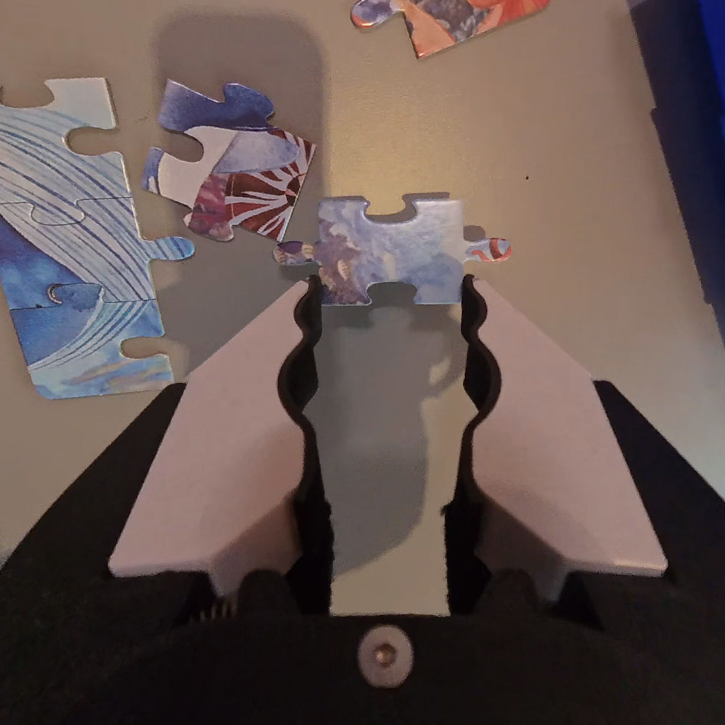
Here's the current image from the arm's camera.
Which is nearest the camera out of pixel 185,52 and pixel 189,360?
[1] pixel 189,360
[2] pixel 185,52
-> [2] pixel 185,52
How far does the camera sit from pixel 57,265?
[1] 10.1 inches
[2] 6.4 inches
-> [2] 6.4 inches
Estimate depth: pixel 718,41.
[1] 4.7 inches
[2] 2.5 inches
-> [1] 4.7 inches
Estimate the distance that separates pixel 589,264 and pixel 620,439.
[1] 9.7 inches
[2] 20.7 inches
[3] 2.1 inches
[4] 4.5 inches
-> [4] 4.5 inches
Tell me how far into the scene pixel 589,264 sits, measured from the camera.
[1] 11.2 inches
[2] 6.8 inches
[3] 4.1 inches
-> [2] 6.8 inches
What's the z-distance of pixel 620,439 from the camera?
[1] 1.8 inches
[2] 3.1 inches
-> [2] 3.1 inches
Where along the depth axis is pixel 547,82, counting from the camera?
[1] 2.9 inches
[2] 5.8 inches
-> [2] 5.8 inches
